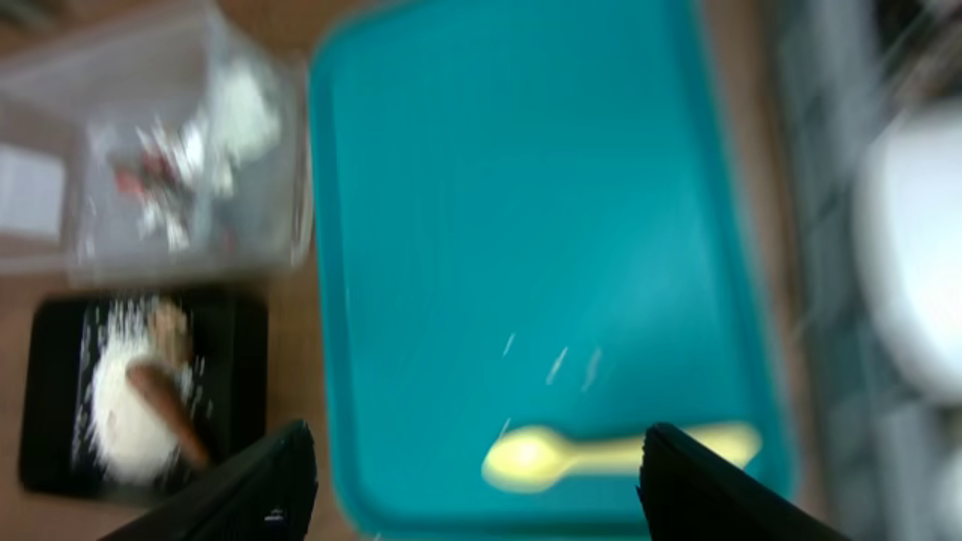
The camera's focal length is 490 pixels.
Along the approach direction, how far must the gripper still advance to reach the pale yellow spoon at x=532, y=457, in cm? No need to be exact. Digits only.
16
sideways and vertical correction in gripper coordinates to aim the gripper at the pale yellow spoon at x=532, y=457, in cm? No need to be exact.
right by 4 / down by 17
